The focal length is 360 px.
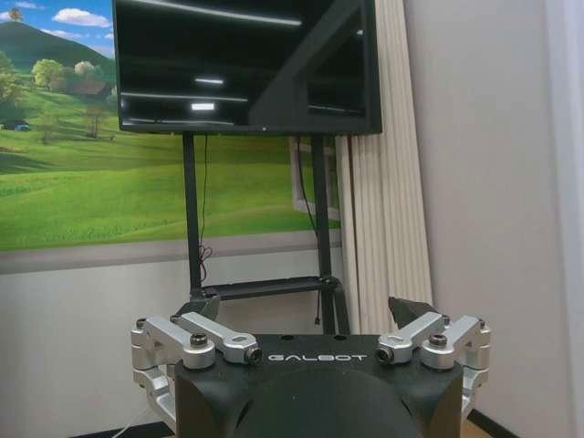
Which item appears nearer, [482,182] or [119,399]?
[482,182]

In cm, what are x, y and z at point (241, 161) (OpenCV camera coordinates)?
(-19.3, -25.3, 149.3)

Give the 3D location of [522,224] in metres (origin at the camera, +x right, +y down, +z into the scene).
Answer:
(0.741, 0.007, 1.119)

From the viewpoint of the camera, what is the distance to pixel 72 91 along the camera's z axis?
1.349 meters

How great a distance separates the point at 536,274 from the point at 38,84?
1.833m

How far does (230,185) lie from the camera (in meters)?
1.482

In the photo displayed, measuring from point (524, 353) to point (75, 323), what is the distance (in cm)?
157.7

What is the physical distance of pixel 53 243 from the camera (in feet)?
4.353

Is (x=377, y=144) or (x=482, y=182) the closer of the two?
(x=482, y=182)

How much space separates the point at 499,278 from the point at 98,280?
4.788 feet

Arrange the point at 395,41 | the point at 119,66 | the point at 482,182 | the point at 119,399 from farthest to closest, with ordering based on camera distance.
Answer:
1. the point at 395,41
2. the point at 119,399
3. the point at 482,182
4. the point at 119,66

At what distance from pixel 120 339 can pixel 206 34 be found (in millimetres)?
1174

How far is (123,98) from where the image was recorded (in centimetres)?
114.4

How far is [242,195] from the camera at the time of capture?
1.492 metres

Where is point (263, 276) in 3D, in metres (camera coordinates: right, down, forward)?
(-0.103, 0.225, 1.512)

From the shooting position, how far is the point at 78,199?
134.8cm

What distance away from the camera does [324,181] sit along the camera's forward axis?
4.808 ft

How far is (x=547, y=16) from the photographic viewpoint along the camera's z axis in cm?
99.3

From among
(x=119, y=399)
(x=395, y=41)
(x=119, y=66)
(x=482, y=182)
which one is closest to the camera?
(x=119, y=66)

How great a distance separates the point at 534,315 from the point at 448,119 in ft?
2.518

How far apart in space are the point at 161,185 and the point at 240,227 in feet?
1.162

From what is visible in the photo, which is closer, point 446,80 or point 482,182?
point 482,182

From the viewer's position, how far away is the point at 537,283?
108.2 cm
